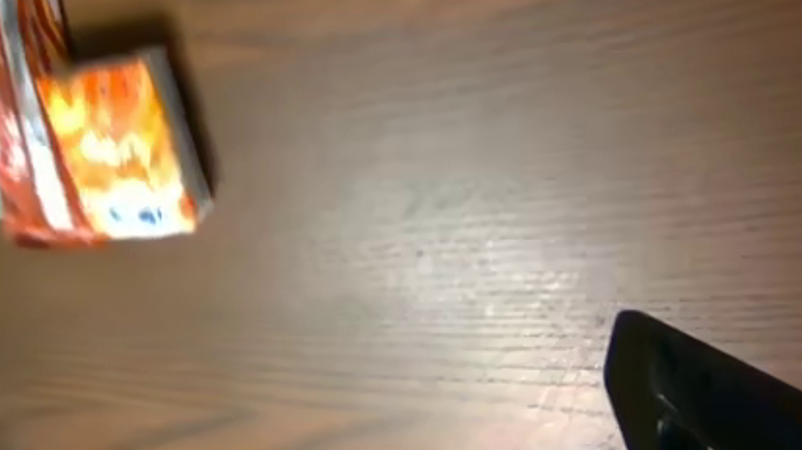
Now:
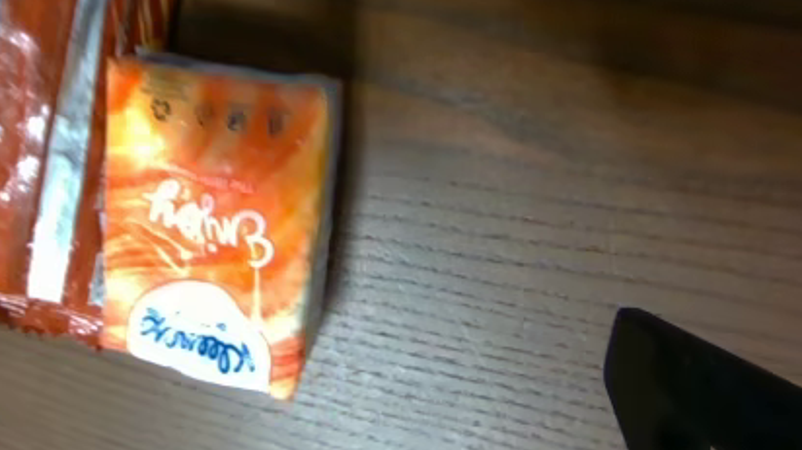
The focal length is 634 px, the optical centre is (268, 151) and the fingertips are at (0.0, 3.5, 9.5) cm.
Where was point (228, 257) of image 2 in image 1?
[131, 164]
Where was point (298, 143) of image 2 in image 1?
[138, 90]
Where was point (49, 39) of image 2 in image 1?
out of view
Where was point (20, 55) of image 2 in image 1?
out of view
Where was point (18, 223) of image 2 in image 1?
[26, 186]
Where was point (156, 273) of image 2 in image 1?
[103, 186]
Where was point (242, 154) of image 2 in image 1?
[113, 108]
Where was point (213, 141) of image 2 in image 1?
[98, 106]
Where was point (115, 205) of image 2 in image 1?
[69, 157]
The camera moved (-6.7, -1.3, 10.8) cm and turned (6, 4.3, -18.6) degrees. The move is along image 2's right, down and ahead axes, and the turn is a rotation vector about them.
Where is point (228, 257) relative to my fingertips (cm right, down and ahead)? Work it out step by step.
Match in image 1: (131, 164)
Lens distortion: small
With the camera's turn undone = (131, 164) rotated by (-6, -4.3, 18.6) degrees = (73, 177)
Parallax in x = 73 - 228 = -155 px
Pixels from centre = 73 - 268 = -195 px
Depth = (focal length * move right - pixels from centre * move ahead) / parallax = (634 * (-6.7) - (-195) * 10.8) / (-155) = (-4247.8 - (-2106)) / (-155) = -2141.8 / (-155) = 13.8 cm
Right of the camera = (x - centre x) * depth / focal length = (228 - 268) * 13.8 / 634 = -0.9 cm
Down from the camera = (y - centre y) * depth / focal length = (257 - 151) * 13.8 / 634 = 2.3 cm
Offset = (right, down, depth) - fingertips = (-0.9, 2.3, 13.8) - (0.0, 3.5, 9.5) = (-0.9, -1.2, 4.3) cm
Between the fingers? no
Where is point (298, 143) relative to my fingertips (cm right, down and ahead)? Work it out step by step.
Match in image 1: (138, 90)
Lens distortion: small
With the camera's turn undone = (138, 90) rotated by (-6, -4.3, 18.6) degrees = (106, 109)
Parallax in x = 106 - 298 = -192 px
Pixels from centre = 106 - 268 = -162 px
Depth = (focal length * move right - pixels from centre * move ahead) / parallax = (634 * (-6.7) - (-162) * 10.8) / (-192) = (-4247.8 - (-1749.6)) / (-192) = -2498.2 / (-192) = 13.0 cm
Right of the camera = (x - centre x) * depth / focal length = (298 - 268) * 13.0 / 634 = 0.6 cm
Down from the camera = (y - centre y) * depth / focal length = (143 - 151) * 13.0 / 634 = -0.2 cm
Offset = (right, down, depth) - fingertips = (0.6, -0.2, 13.0) - (0.0, 3.5, 9.5) = (0.6, -3.7, 3.5) cm
Between the fingers? no
